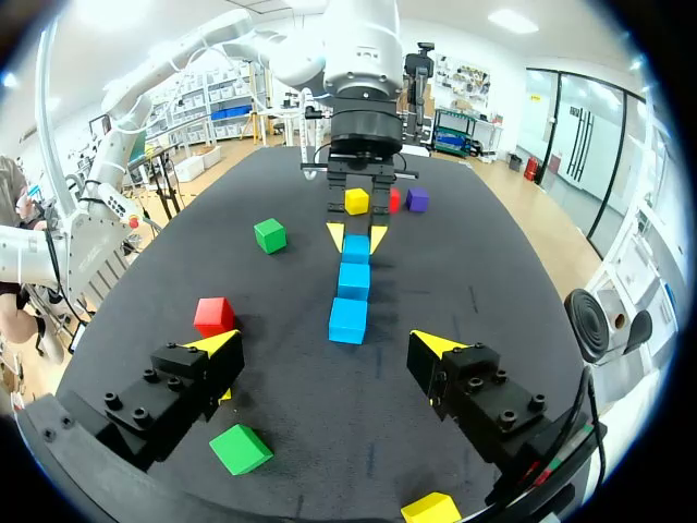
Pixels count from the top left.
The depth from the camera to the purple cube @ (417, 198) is 0.36 m.
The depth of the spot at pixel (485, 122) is 2.95 m.
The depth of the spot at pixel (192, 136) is 3.93 m.
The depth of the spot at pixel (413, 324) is 0.21 m.
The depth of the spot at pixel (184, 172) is 2.42 m.
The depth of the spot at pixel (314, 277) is 0.26 m.
